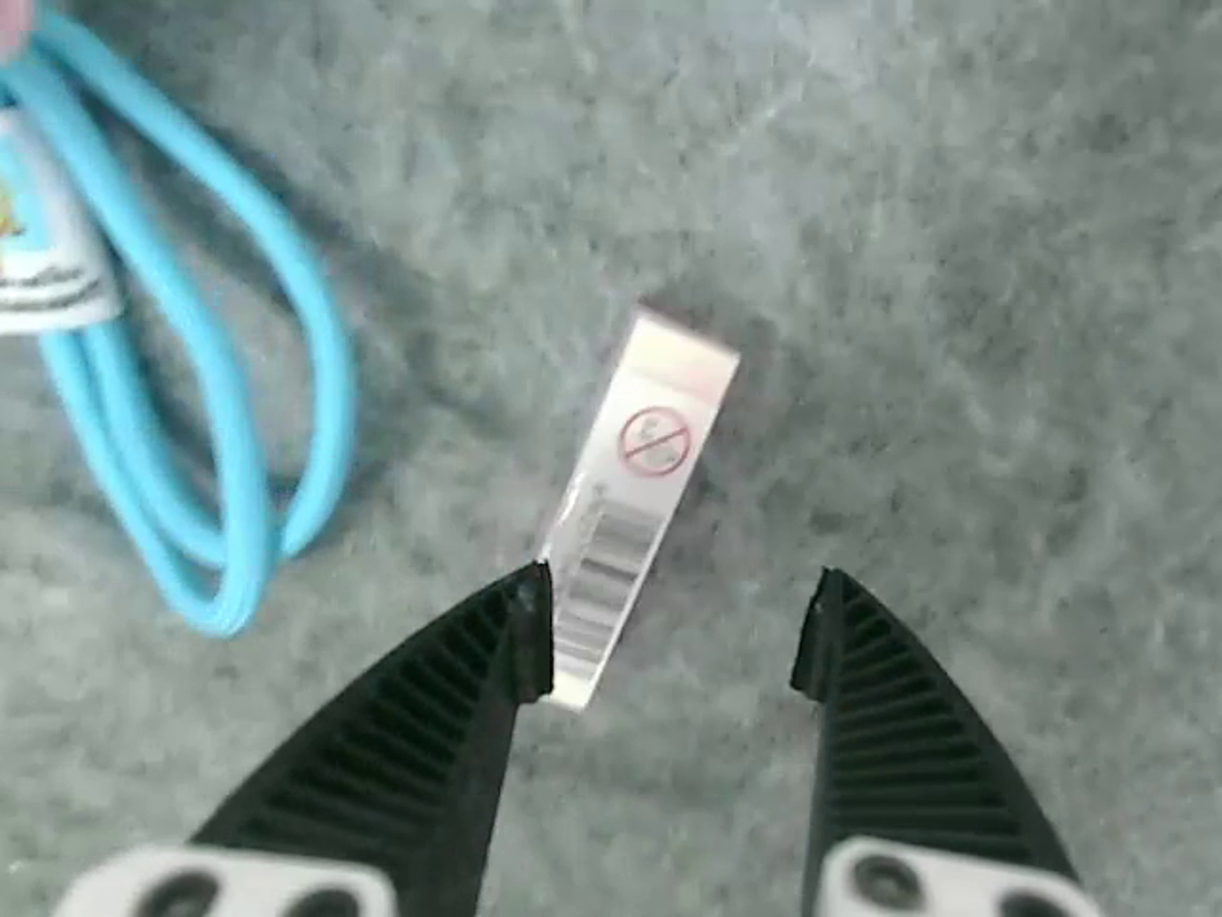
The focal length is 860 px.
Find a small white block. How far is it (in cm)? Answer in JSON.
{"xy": [629, 501], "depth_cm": 15.0}
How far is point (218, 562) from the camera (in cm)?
14.3
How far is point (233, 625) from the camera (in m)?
0.142
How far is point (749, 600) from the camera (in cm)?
15.7
